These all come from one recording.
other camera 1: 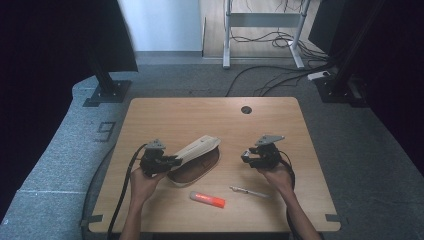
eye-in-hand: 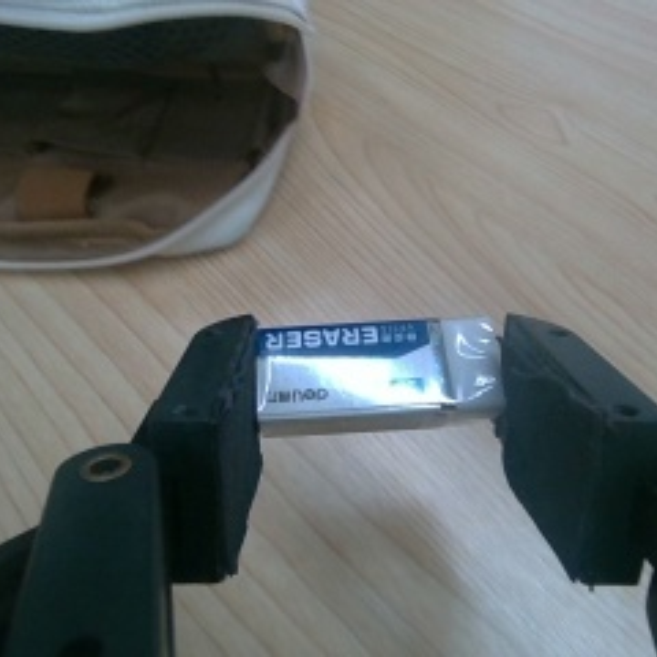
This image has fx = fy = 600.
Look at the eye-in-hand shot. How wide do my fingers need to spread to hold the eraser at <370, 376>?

around 0.7 in

